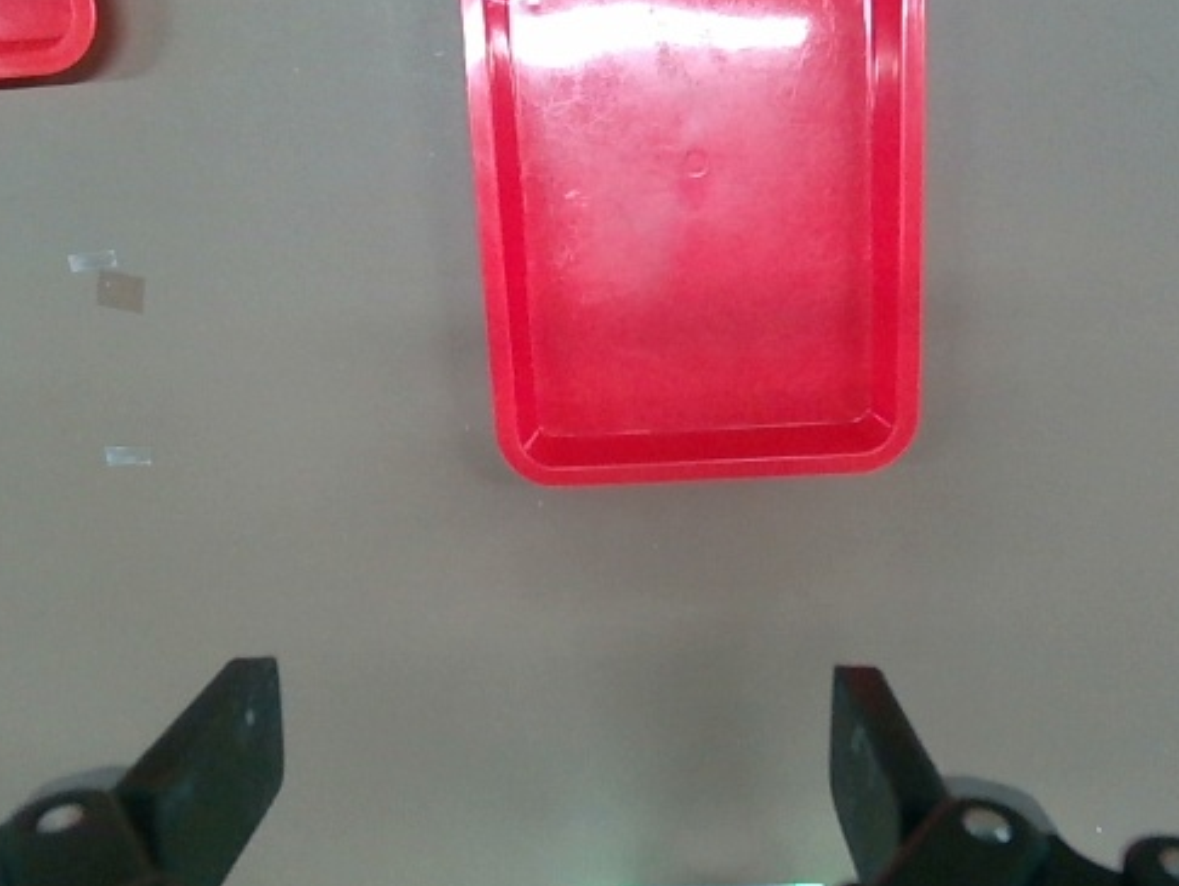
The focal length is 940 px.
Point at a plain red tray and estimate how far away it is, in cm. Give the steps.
Location: (699, 86)
Endpoints: (479, 209), (920, 186)
Apparent size = √((920 − 479)² + (209 − 186)²) = 442 px
True size ≈ 26.2 cm
Distance = focal length × true size ÷ apparent size = 940 × 26.2 ÷ 442 = 55.7 cm
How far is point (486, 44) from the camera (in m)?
0.537
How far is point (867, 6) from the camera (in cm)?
55.7
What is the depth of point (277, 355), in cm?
61.0
